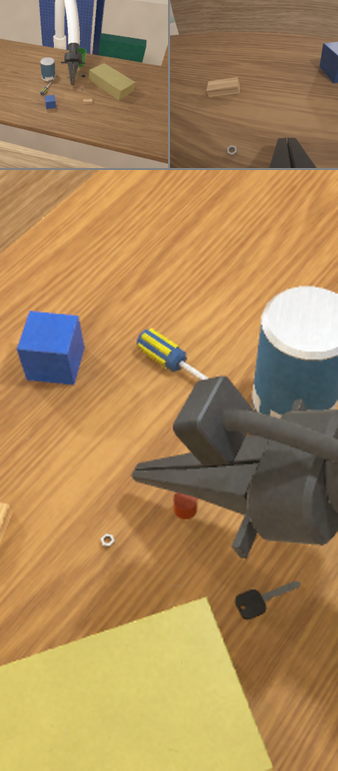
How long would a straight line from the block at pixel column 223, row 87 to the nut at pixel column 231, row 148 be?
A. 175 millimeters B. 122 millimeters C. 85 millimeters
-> C.
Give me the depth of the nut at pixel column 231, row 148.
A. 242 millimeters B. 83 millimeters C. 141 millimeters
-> C.
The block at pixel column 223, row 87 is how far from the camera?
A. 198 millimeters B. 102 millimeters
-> A.
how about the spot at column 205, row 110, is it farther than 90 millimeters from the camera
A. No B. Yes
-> B.
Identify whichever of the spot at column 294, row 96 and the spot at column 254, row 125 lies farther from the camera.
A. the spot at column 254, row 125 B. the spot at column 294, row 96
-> B.
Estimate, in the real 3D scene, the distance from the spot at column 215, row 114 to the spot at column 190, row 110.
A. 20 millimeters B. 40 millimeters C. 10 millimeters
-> B.
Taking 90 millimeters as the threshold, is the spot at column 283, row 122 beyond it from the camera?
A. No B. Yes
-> B.
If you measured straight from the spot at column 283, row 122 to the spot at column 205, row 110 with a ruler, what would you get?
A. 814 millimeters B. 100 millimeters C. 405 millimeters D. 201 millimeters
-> B.
